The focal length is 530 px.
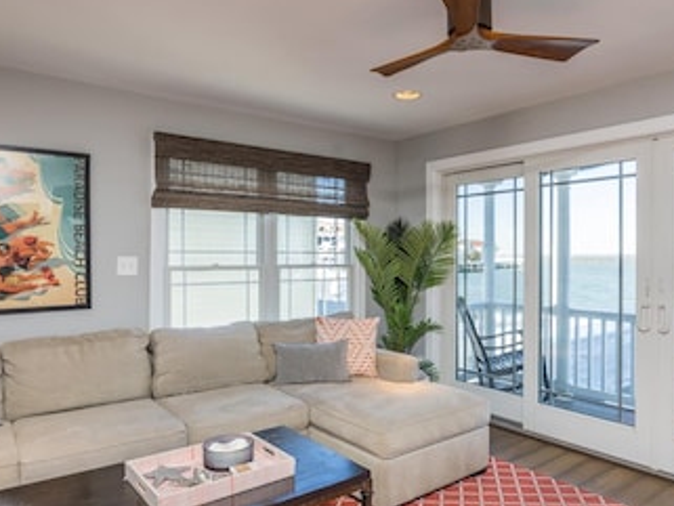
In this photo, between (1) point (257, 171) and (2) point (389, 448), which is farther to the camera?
(1) point (257, 171)

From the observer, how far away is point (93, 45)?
9.53 ft

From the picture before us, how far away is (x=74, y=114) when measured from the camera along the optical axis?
3.50 metres

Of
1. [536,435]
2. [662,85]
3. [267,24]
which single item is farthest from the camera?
[536,435]

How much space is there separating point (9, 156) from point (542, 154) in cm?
346

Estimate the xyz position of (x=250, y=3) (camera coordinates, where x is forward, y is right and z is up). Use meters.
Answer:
(2.36, -0.37, 1.09)

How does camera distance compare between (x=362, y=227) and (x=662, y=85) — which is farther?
(x=362, y=227)

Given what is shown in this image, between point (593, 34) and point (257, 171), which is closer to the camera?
point (593, 34)

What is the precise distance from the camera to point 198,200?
12.9 ft

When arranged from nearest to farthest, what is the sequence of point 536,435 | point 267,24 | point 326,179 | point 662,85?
point 267,24, point 662,85, point 536,435, point 326,179

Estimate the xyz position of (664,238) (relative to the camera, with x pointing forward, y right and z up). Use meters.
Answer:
(3.15, 2.02, 0.09)

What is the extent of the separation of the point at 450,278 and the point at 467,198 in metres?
0.71

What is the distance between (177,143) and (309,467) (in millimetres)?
2477

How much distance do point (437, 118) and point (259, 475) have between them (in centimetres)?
318

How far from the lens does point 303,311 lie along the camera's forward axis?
4.53 meters

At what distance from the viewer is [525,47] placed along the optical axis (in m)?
2.03

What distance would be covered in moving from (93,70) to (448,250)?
281 cm

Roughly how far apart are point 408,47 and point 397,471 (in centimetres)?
223

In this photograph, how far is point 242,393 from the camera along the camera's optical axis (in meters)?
3.35

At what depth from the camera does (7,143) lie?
327 centimetres

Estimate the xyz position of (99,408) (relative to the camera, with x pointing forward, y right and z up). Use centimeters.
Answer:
(307, -131, -86)

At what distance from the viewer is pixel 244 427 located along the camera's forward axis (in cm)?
293

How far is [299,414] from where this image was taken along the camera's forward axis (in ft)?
10.3
